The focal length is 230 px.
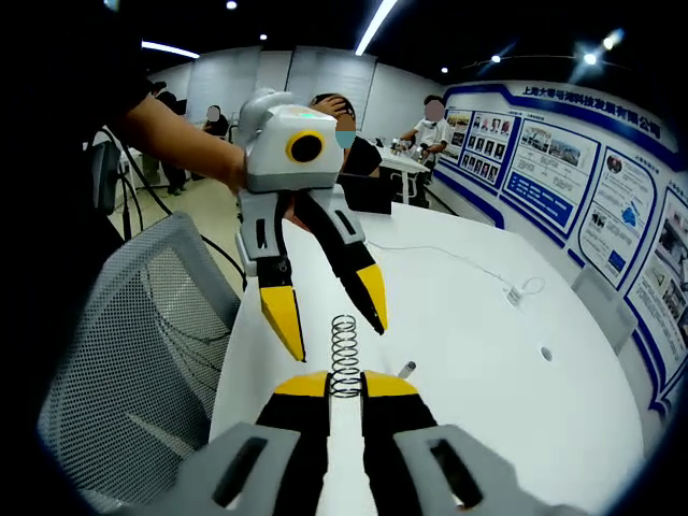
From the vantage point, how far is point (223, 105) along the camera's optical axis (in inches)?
128.88

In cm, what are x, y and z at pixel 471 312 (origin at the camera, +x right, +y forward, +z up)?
(24.5, 39.8, -9.1)

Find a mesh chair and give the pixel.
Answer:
(140, 355)

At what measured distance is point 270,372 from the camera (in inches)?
9.46

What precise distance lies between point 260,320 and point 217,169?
0.688ft

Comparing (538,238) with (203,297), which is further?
(538,238)

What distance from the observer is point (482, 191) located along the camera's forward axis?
2716mm

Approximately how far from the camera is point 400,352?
0.302 meters

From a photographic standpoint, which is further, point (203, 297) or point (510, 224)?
point (510, 224)

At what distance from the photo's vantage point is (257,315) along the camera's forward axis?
12.03 inches

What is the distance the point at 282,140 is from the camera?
0.429 ft

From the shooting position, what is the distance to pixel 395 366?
28.1 cm

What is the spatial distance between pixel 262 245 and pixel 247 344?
178 millimetres

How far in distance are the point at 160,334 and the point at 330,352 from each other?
22.2cm

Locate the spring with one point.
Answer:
[344, 355]

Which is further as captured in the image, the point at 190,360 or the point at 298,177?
the point at 190,360

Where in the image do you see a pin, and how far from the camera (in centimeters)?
(406,370), 22.2 centimeters

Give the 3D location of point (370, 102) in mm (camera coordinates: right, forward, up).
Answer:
(447, 3687, 3303)

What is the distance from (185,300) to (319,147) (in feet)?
0.818

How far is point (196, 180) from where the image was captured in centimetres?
292.3
